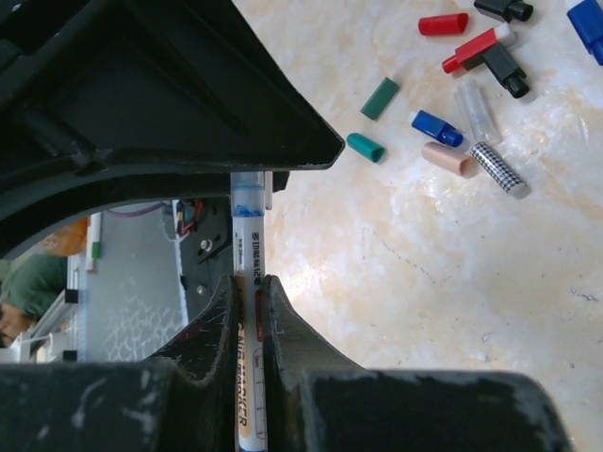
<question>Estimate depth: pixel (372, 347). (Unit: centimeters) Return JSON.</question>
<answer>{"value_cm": 28.4}</answer>
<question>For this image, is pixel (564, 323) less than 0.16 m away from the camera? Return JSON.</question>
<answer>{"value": false}</answer>
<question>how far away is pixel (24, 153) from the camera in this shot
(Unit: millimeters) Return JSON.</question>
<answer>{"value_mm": 96}</answer>
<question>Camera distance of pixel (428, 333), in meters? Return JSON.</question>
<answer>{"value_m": 0.259}</answer>
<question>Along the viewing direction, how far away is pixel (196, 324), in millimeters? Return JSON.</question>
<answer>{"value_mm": 95}</answer>
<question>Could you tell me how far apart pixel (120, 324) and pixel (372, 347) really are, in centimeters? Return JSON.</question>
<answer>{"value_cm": 44.6}</answer>
